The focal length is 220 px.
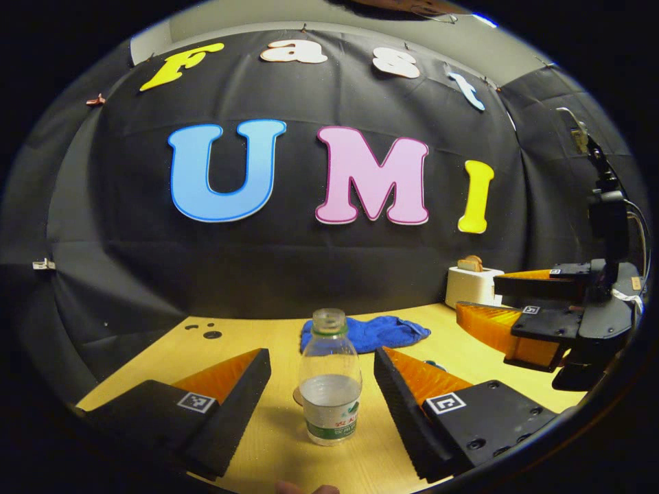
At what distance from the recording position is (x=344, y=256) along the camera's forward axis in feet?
1.98

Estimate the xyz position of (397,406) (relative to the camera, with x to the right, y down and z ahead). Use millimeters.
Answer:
(35, 89, 78)

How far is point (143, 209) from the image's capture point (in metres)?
0.45

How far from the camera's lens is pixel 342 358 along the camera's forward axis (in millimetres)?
165

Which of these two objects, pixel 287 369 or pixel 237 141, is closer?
pixel 287 369

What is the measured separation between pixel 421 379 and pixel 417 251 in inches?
24.19

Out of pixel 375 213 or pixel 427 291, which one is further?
pixel 427 291

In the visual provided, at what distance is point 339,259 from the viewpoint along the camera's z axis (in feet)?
1.98

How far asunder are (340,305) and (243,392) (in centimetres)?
58.6

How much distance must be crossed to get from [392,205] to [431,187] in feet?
0.54

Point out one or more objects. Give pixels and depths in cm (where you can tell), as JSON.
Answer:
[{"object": "pale wood-grain table", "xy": [263, 337], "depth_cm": 52.1}, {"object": "clear water bottle", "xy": [329, 389]}]

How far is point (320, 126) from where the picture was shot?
0.51 m

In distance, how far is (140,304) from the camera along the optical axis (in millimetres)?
496

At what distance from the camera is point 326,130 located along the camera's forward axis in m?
0.52

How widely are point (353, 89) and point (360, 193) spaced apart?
1.298 ft

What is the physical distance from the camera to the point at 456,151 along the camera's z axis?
613 mm

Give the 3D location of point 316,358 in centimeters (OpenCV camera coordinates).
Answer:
(-1.0, 10.7, 16.7)
